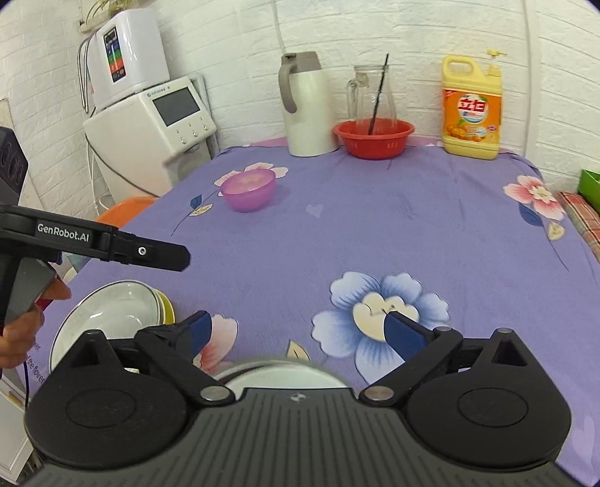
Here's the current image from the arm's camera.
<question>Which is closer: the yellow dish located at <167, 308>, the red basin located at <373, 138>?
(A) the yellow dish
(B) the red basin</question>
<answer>A</answer>
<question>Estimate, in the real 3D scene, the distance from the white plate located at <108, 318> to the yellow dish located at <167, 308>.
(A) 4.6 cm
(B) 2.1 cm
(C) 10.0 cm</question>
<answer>C</answer>
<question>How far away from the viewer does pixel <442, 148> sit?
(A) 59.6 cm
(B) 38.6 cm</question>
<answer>A</answer>
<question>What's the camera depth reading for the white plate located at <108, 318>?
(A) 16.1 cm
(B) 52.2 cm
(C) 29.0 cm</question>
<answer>C</answer>
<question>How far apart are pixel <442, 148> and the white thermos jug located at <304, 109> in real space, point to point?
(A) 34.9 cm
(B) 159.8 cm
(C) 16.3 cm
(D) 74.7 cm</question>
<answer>A</answer>
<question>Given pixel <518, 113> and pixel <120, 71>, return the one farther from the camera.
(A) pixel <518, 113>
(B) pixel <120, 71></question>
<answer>B</answer>
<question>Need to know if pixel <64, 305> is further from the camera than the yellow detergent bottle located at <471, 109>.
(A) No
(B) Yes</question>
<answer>A</answer>
